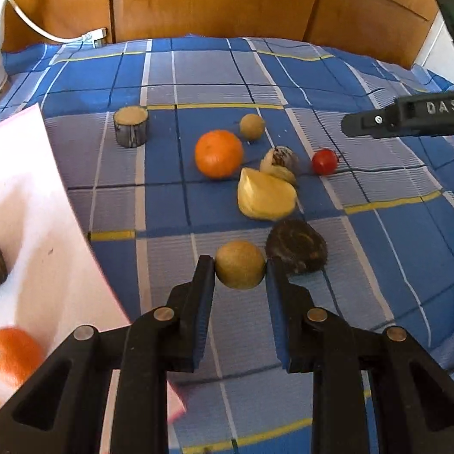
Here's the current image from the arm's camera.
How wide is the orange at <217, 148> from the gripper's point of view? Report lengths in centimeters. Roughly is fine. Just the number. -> 4
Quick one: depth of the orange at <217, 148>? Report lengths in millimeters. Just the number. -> 209
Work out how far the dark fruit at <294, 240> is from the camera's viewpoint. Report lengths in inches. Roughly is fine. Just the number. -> 7
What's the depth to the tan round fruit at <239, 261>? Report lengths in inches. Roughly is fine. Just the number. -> 4
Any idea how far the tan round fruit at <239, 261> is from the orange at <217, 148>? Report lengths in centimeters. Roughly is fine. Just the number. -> 12
